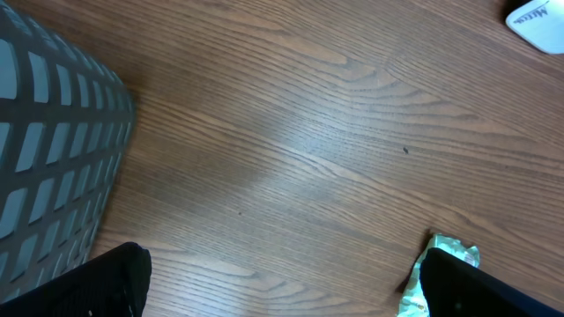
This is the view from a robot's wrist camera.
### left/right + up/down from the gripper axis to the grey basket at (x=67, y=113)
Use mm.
left 124, up 25

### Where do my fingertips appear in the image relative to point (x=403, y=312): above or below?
above

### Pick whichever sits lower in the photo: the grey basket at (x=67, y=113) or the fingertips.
the fingertips

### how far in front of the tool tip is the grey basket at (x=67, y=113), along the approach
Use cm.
8.7

